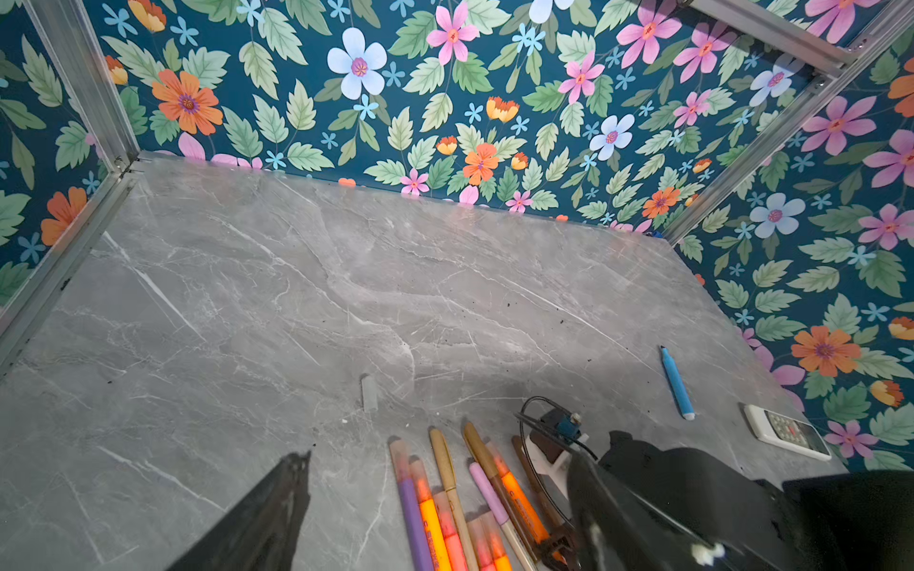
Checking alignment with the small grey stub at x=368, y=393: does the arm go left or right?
left
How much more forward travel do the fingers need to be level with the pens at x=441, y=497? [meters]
0.140 m
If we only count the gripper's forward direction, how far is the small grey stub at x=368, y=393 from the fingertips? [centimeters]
22.0 cm
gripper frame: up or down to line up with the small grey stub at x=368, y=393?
down
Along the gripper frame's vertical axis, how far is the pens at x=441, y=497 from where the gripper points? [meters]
0.234 m down
